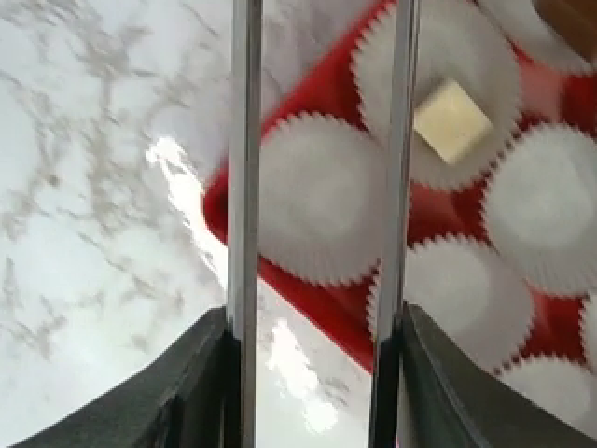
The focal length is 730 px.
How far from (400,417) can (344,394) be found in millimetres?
244

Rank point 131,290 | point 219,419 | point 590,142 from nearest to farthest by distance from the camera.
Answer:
1. point 219,419
2. point 590,142
3. point 131,290

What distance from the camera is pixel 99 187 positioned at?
1.147ft

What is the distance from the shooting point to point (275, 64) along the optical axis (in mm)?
335

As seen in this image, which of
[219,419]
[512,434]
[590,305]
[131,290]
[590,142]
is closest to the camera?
[512,434]

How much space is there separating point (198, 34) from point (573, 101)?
0.170m

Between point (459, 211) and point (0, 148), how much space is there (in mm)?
214

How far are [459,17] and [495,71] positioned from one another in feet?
0.091

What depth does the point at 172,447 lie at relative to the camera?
8.3 centimetres

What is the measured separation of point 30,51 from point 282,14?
11.5 centimetres

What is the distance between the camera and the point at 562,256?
0.328 metres

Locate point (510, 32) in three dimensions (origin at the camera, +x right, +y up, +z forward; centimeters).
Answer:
(8.7, 7.8, 29.8)

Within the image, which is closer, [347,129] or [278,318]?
[347,129]

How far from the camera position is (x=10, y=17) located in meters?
0.331

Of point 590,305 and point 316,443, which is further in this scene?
point 316,443

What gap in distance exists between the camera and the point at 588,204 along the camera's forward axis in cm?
32.2

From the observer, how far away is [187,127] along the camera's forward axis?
34.3cm

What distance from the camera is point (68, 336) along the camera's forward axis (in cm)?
36.8

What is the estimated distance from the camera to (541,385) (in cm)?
34.1

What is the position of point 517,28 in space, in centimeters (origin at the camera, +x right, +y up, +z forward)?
(9.1, 8.0, 30.0)

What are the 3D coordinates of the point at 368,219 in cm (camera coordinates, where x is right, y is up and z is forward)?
(3.1, 0.2, 32.6)

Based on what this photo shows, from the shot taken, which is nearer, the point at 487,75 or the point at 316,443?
the point at 487,75

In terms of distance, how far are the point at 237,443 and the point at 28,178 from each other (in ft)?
0.836
